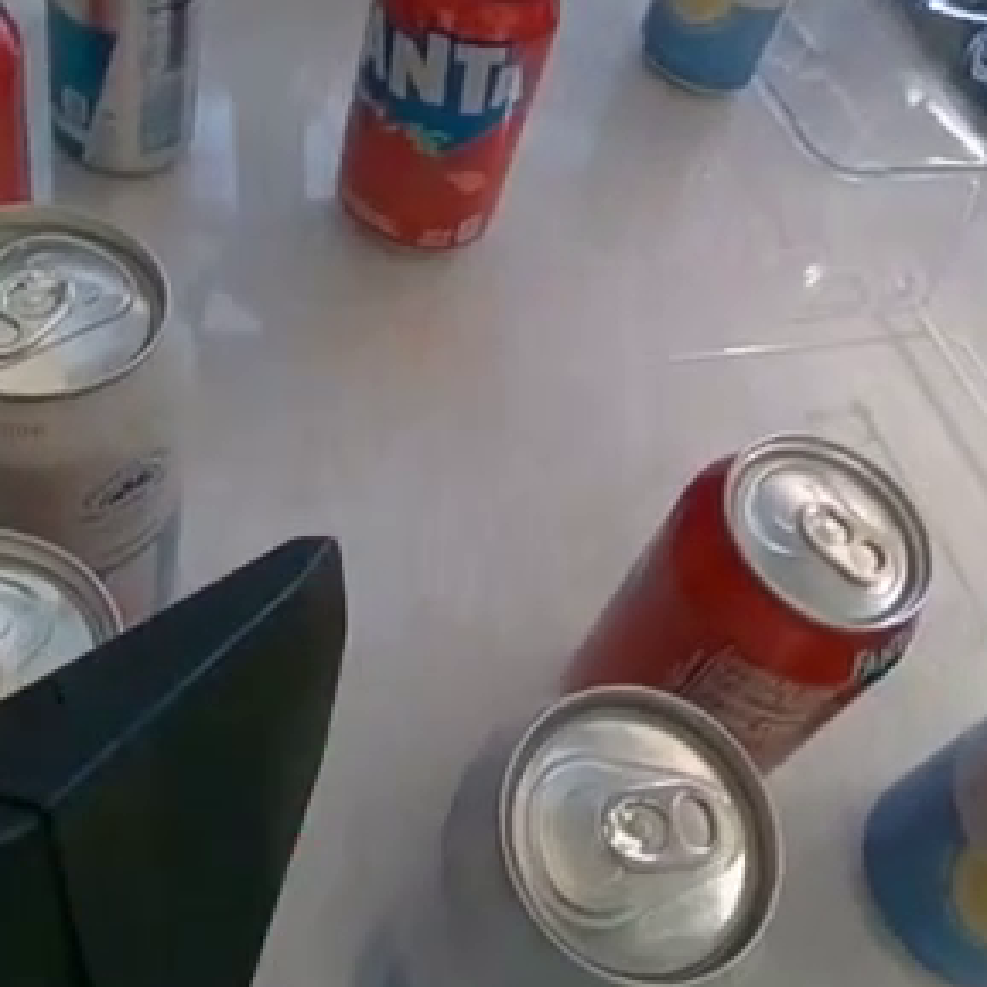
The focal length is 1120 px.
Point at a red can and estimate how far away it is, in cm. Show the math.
Position in the image: (783, 595)
Opposite edges: (657, 535), (876, 681)
Size in the image = √((876 - 657)² + (681 - 535)²) = 263 px
True size ≈ 6.1 cm
Depth = focal length × true size / size in the image = 1120 × 6.1 / 263 = 26.0 cm
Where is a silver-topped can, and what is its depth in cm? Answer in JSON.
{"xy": [633, 824], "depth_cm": 20.8}
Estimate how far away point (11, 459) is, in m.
0.226
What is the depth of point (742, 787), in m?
0.220
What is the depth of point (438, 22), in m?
0.370
